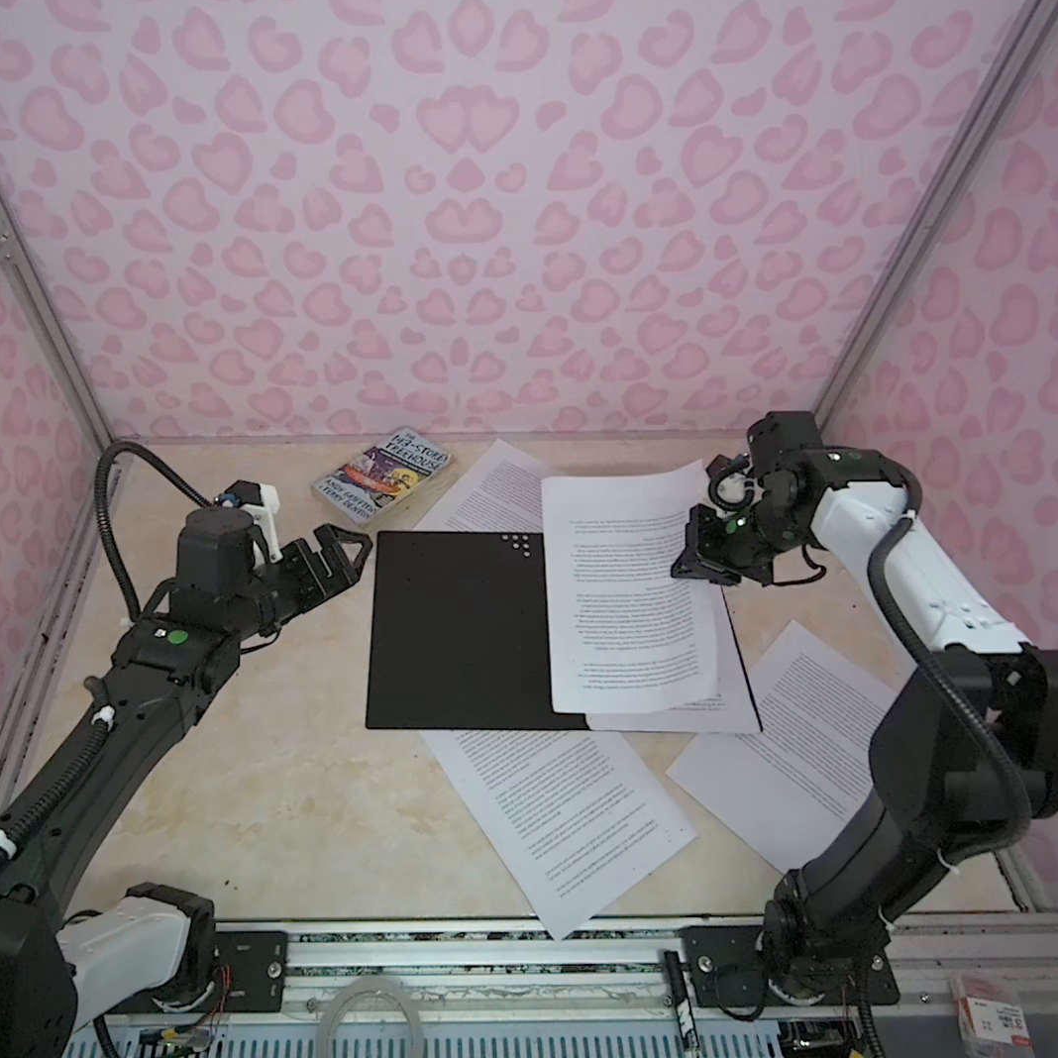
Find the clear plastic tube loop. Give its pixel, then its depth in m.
(418, 1038), 0.712 m
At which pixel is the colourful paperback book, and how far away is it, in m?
(387, 472), 1.159 m
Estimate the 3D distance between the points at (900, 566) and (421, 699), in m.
0.565
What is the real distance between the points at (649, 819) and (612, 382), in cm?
65.5
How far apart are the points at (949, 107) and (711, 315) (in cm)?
35.2
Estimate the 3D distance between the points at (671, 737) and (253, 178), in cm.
87.1
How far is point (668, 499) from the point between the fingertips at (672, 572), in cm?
10.3
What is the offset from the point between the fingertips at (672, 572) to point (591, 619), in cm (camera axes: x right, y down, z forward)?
-9.5, 5.7, 0.1
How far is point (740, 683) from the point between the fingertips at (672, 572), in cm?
20.2
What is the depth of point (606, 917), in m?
0.785
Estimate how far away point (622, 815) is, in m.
0.848
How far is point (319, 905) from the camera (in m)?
0.795
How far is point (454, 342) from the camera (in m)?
1.131
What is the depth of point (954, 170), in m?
0.899
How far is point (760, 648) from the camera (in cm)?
98.3
